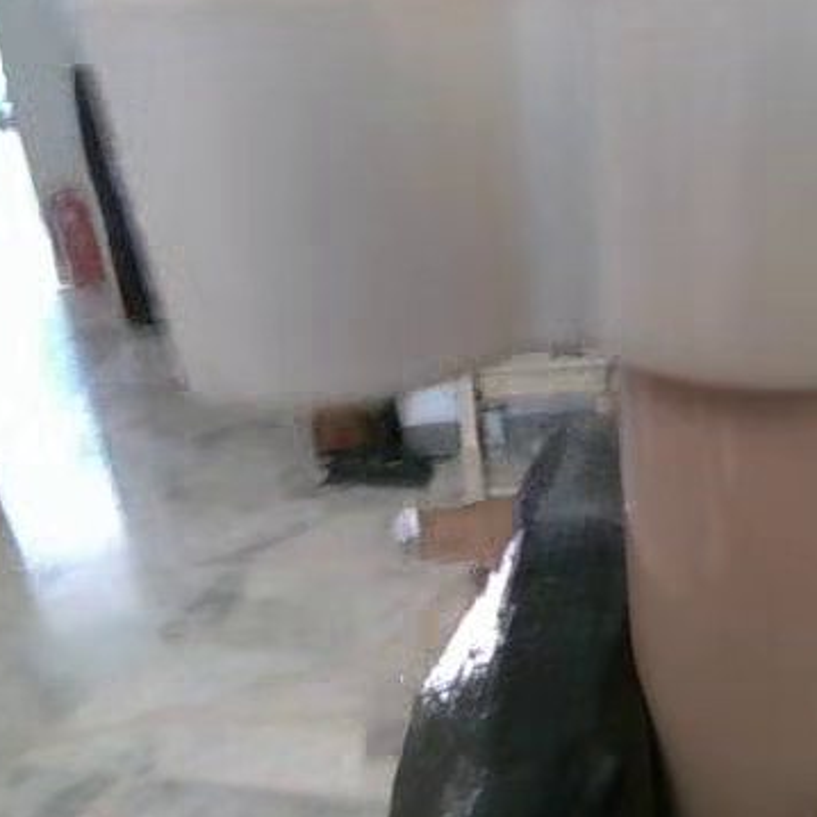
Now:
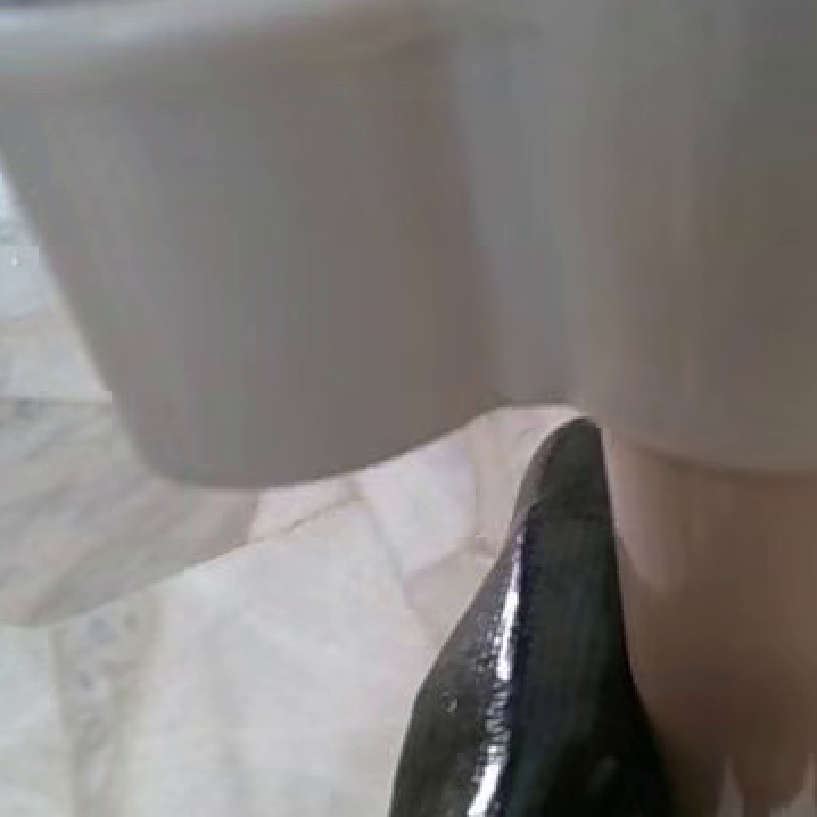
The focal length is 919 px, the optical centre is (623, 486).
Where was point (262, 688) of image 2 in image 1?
out of view
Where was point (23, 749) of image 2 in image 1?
out of view
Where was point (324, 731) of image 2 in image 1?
out of view
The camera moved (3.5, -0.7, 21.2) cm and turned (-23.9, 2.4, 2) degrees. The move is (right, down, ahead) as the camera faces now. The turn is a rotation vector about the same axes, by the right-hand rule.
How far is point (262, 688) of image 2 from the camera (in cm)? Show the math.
In image 1: out of view, so can't triangulate
Depth ≈ 80.8 cm
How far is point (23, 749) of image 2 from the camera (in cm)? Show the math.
In image 1: out of view, so can't triangulate
Depth ≈ 77.9 cm
